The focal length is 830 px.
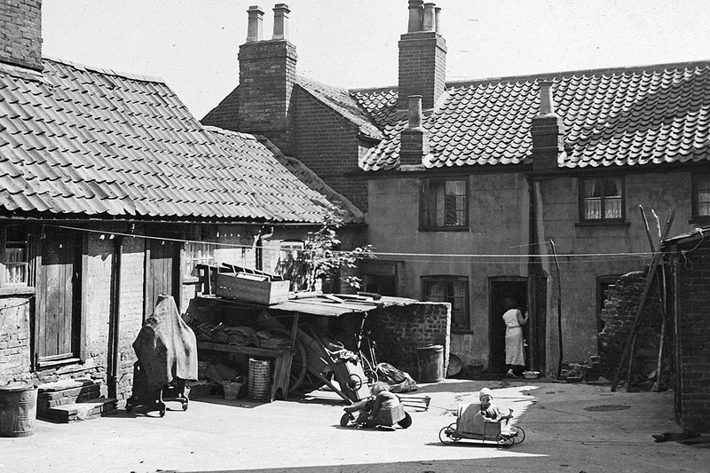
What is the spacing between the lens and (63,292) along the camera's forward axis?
13609 millimetres

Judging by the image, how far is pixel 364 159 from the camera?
23.1 m

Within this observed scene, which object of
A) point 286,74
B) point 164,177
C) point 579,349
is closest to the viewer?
point 164,177

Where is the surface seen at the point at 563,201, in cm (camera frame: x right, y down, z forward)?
(514, -88, 2050)

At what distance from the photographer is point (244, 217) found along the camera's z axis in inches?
690

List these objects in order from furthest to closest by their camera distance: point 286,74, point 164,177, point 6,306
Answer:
1. point 286,74
2. point 164,177
3. point 6,306

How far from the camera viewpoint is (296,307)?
53.6 ft

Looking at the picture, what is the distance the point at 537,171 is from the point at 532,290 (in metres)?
2.96

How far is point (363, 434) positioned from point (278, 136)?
1231cm

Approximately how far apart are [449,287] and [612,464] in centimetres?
1092

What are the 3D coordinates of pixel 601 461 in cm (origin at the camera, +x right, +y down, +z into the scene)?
(335, 306, 1129)

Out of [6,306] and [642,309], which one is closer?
[6,306]

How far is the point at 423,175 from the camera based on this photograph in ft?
71.8

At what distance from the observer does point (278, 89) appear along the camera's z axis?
78.1 feet

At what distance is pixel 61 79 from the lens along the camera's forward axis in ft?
53.9

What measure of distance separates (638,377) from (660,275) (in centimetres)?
245

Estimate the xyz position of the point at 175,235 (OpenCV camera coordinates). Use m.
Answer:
(-3.50, -0.02, 16.16)

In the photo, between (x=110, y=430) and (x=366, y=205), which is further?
(x=366, y=205)

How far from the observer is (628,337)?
687 inches

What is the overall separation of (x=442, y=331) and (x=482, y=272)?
2.64 metres

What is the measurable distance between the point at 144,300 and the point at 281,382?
3.09 meters

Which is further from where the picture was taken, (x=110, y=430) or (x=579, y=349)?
(x=579, y=349)

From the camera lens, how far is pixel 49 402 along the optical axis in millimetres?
12984
